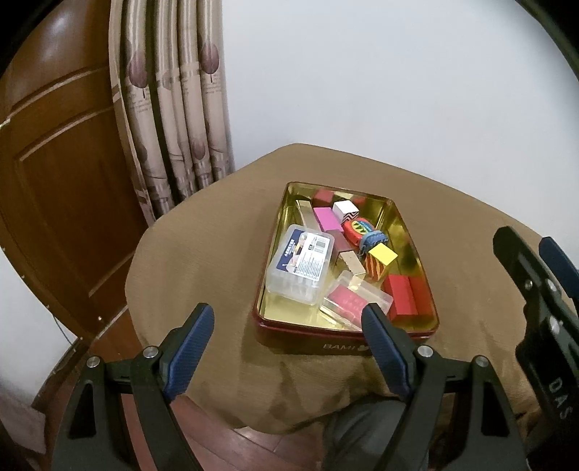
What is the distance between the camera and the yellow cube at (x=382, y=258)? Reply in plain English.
From where the picture was taken, the yellow cube at (x=382, y=258) is about 0.260 m away.

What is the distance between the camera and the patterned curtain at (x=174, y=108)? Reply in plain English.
From where the picture was taken, the patterned curtain at (x=174, y=108) is about 0.585 m away.

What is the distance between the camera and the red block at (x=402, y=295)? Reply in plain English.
From where the picture was taken, the red block at (x=402, y=295) is about 0.227 m away.

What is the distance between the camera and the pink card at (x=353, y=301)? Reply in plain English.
From where the picture was taken, the pink card at (x=353, y=301) is about 0.221 m away.

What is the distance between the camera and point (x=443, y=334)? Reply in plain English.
From where the picture was taken, point (x=443, y=334) is about 0.215 m away.

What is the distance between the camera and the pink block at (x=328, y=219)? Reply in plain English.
From where the picture was taken, the pink block at (x=328, y=219) is about 0.335 m away.

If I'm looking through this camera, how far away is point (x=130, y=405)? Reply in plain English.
Point (x=130, y=405) sits 0.501 m from the camera.

